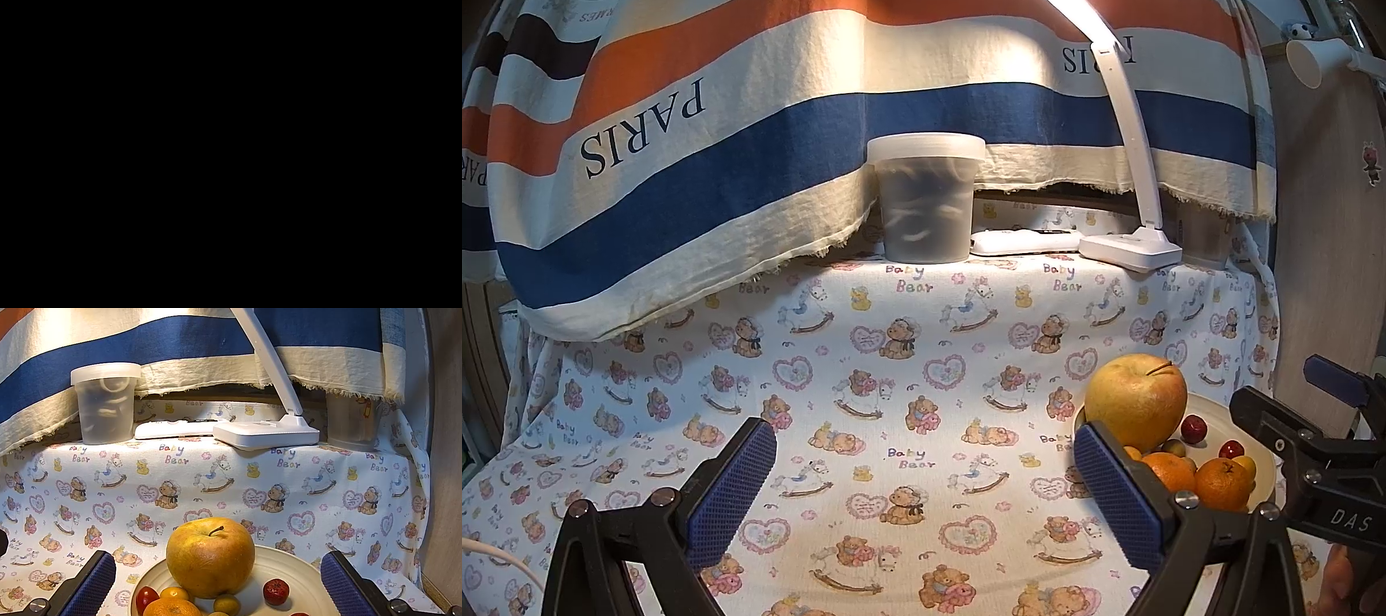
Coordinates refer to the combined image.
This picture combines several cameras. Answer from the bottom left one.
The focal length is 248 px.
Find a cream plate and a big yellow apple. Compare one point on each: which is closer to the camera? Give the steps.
Cream plate: pixel (314, 595), depth ~ 22.5 cm
Big yellow apple: pixel (210, 556), depth ~ 20.3 cm
Depths: 20.3 < 22.5
Closer to the camera: big yellow apple
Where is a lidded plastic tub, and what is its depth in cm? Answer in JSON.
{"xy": [105, 402], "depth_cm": 28.9}
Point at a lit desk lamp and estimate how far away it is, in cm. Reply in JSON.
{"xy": [265, 433], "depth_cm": 27.3}
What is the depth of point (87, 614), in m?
0.071
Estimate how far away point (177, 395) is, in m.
0.392
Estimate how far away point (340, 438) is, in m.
0.311
